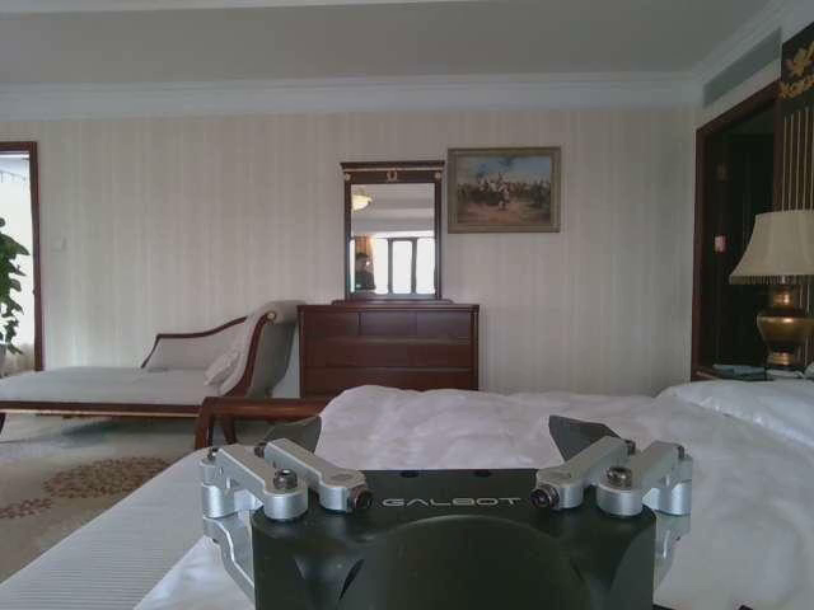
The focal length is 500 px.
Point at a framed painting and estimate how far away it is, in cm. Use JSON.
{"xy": [503, 189], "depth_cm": 356.9}
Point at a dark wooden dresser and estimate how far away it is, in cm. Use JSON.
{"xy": [388, 346], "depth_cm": 317.8}
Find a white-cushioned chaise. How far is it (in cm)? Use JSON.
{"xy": [140, 375], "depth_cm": 336.4}
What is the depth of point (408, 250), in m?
3.60
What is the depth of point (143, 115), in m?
3.67
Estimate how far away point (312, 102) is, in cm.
361.1
